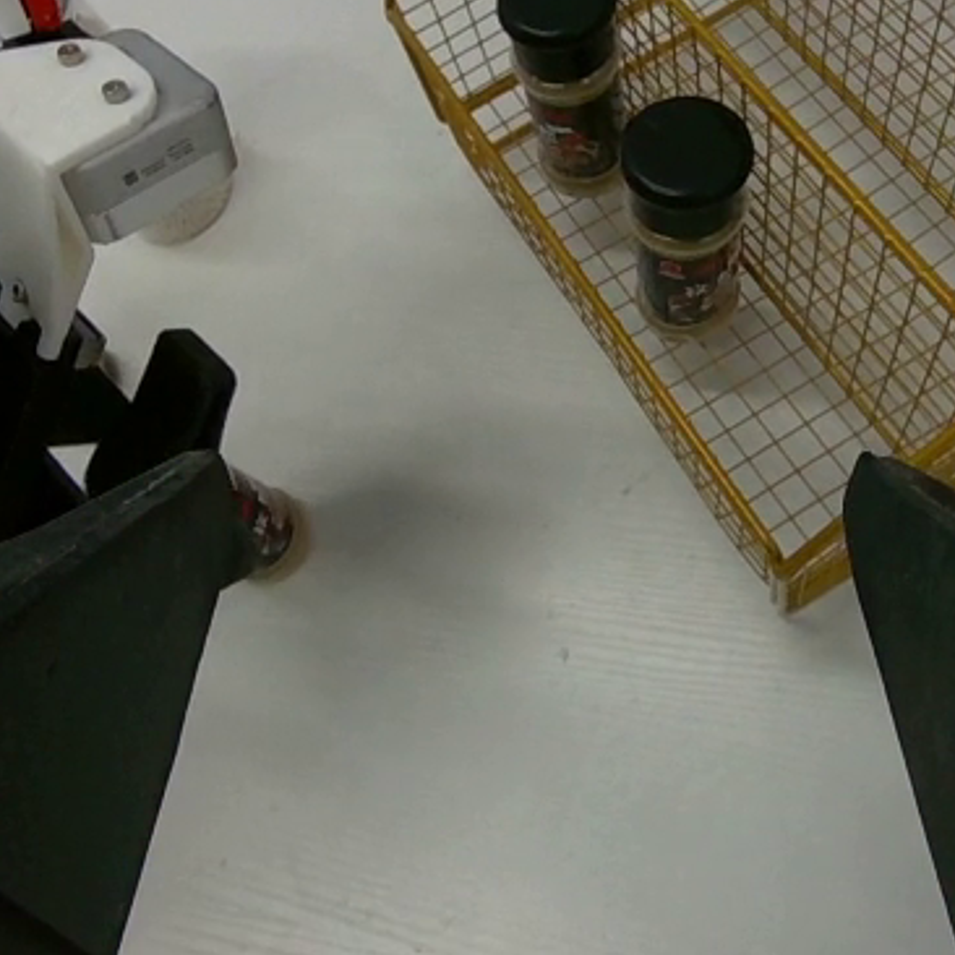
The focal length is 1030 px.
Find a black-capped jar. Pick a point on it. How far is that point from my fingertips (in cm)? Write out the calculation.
Where the fingertips would meet: at (531, 474), depth ≈ 14.9 cm
Black-capped jar: at (687, 150), depth ≈ 30.9 cm
Forward = object depth − fingertip depth = 30.9 − 14.9 = 16.0 cm
Right of the fingertips ≈ 4.7 cm
Down from the fingertips ≈ -7.5 cm
Distance = √(forward² + right² + down²) = √(16.0² + 4.7² + (-7.5)²) = 18.3 cm
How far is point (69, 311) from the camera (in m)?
0.247
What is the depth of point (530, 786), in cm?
37.9
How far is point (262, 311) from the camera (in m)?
0.487
